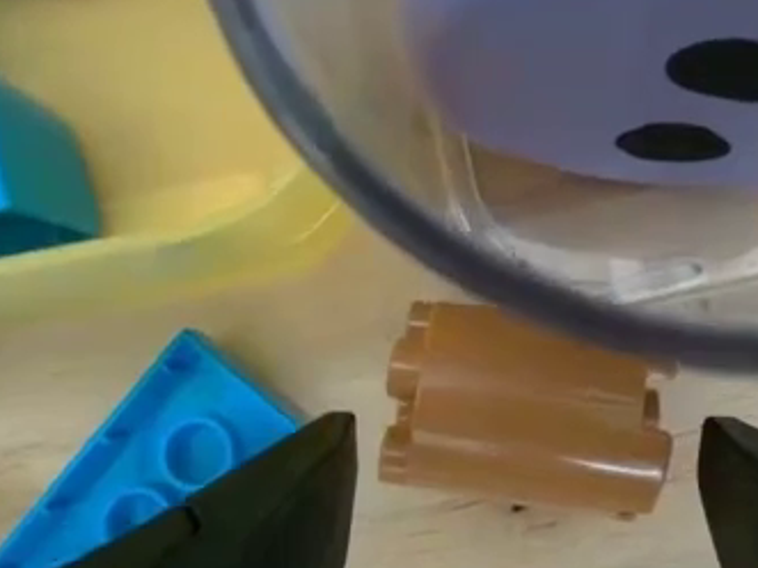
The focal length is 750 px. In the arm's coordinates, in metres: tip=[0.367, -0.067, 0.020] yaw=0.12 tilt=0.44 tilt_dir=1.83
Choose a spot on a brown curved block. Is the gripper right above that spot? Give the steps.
Brown curved block: at (523, 427)
Where the gripper would land: (531, 442)
Error right in the picture ≈ -0.001 m
Error up in the picture ≈ 0.002 m
Picture right, in the arm's axes = (cos(yaw), sin(yaw)) = (cos(0.12), sin(0.12)) = (0.993, 0.120)
Picture up, in the arm's axes = (-sin(yaw), cos(yaw)) = (-0.120, 0.993)
Move = error right × picture right + error up × picture up = -0.001 × (0.993, 0.120) + 0.002 × (-0.120, 0.993) = (-0.001, 0.002) m
Target = tip + move = (0.367, -0.067) + (-0.001, 0.002) = (0.366, -0.065) m
Length of the move = √((-0.001)² + 0.002²) = 0.002 m
Lined up (within 0.02 m)? 0.002 < 0.02, so yes
